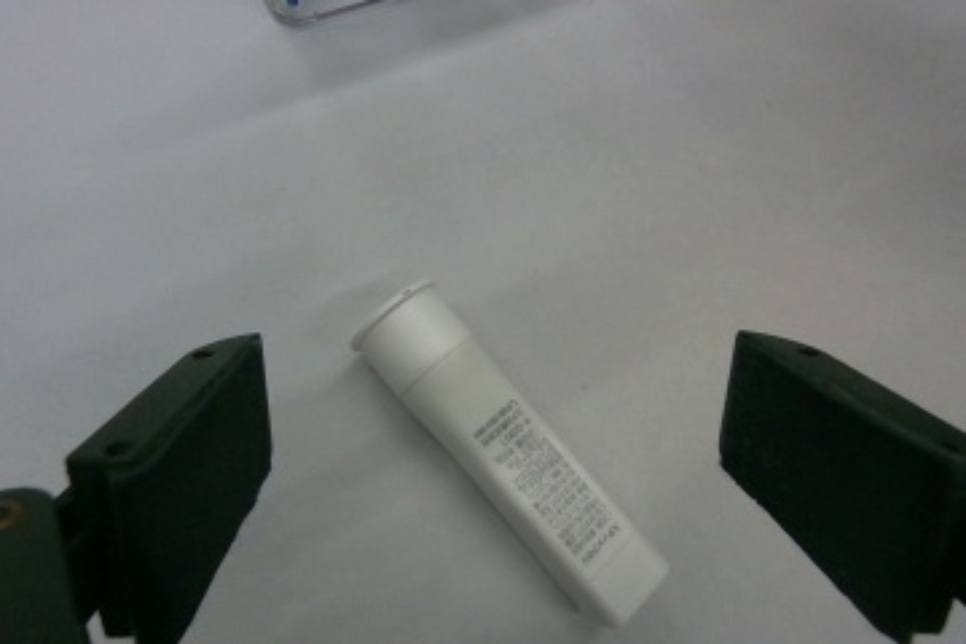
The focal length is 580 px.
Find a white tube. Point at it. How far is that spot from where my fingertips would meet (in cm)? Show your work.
Where the fingertips would meet: pixel (500, 361), depth ≈ 11.4 cm
White tube: pixel (505, 470), depth ≈ 13.0 cm
Forward = object depth − fingertip depth = 13.0 − 11.4 = 1.6 cm
Right of the fingertips ≈ 0.3 cm
Down from the fingertips ≈ 2.6 cm
Straight-line distance = √(forward² + right² + down²) = √(1.6² + 0.3² + 2.6²) = 3.1 cm
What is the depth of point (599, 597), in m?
0.125
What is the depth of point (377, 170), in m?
0.177
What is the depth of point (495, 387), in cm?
13.5
